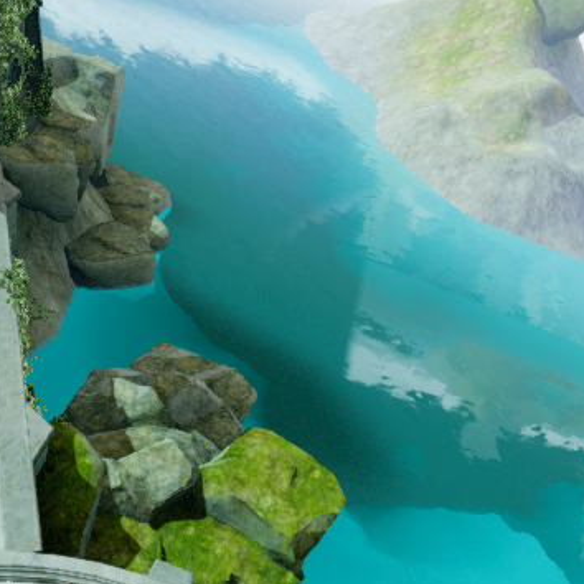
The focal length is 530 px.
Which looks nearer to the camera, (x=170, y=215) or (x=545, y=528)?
(x=545, y=528)

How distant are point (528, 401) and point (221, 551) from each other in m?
27.4

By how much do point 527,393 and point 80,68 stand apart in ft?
104

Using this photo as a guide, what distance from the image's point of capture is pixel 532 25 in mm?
59114

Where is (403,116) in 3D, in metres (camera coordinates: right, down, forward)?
(9.61, -15.13, 49.68)

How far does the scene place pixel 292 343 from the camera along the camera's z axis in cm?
3441

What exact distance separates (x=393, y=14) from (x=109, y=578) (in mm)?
69951

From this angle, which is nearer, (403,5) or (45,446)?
(45,446)

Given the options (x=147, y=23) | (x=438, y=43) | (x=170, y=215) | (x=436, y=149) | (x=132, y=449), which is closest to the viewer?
(x=132, y=449)

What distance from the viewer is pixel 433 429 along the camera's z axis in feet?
111

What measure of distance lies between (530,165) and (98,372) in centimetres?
3803

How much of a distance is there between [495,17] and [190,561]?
63.0m

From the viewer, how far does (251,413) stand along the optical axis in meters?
23.0

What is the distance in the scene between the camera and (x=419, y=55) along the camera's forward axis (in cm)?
6057

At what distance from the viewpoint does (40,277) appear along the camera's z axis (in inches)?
770

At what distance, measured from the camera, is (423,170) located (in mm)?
45141

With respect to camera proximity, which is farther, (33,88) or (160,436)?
(33,88)

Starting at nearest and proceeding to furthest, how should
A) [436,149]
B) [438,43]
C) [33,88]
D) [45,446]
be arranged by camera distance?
[45,446], [33,88], [436,149], [438,43]

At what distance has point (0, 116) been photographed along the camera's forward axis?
17806 mm

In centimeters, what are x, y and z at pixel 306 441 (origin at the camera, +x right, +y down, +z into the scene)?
(71, 817, 2792)

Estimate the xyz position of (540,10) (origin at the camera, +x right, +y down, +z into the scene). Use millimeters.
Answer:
(25033, -28145, 59775)

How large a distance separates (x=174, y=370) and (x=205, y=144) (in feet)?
127

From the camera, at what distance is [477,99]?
159 ft
